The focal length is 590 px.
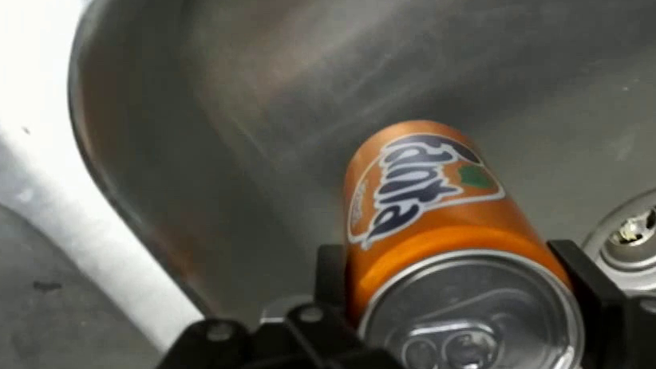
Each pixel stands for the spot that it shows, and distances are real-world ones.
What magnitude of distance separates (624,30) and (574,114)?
44 mm

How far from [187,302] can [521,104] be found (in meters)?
0.19

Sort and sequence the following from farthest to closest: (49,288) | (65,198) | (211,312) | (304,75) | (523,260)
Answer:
(49,288) > (304,75) > (211,312) > (65,198) > (523,260)

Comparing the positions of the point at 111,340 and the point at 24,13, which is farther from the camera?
the point at 111,340

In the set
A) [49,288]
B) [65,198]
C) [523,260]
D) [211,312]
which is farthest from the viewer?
[49,288]

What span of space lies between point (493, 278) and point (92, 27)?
114 mm

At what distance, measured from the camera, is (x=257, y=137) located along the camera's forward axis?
0.29 m

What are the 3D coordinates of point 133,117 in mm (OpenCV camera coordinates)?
(-61, -21, 186)

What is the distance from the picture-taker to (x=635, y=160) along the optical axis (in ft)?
1.02

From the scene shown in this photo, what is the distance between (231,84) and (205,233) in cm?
9.2

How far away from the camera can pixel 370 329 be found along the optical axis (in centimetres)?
13.5

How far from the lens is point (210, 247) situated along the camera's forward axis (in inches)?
8.18

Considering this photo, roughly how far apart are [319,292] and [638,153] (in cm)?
24.4

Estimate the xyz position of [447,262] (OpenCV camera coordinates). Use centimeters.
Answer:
(2.7, 1.7, 12.9)

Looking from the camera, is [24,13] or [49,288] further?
[49,288]

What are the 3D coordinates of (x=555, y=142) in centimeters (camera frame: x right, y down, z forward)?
(11.8, -2.2, 30.3)

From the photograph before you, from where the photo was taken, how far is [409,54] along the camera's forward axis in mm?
278

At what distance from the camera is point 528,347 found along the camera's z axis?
136mm

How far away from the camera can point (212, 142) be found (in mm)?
260

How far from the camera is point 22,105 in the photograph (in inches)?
6.07

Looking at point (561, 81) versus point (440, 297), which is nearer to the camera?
point (440, 297)

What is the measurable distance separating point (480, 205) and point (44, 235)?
12.4cm

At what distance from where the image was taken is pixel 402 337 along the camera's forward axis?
0.441 feet
